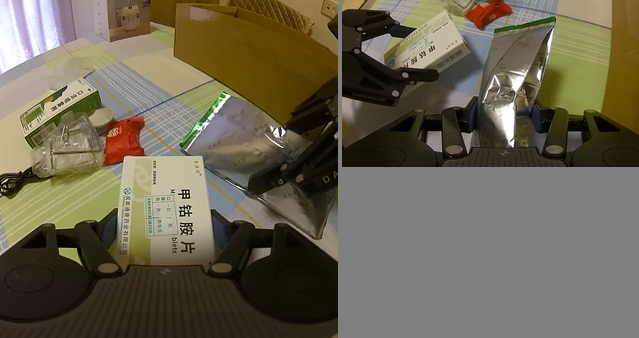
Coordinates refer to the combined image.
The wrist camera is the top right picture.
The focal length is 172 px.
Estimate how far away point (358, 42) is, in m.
0.138
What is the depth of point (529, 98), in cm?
10.8
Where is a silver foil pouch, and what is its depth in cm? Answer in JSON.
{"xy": [516, 66], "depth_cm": 11.4}
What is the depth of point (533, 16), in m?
0.281
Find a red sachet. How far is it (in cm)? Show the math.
Pixel: (489, 12)
Endpoints: (470, 21), (505, 3)
Span in the image = √((505 - 470)² + (21 - 3)²) = 39 px
Real span ≈ 6.8 cm
Distance from the camera = focal length × real span / span in the image = 172 × 6.8 / 39 = 30.0 cm
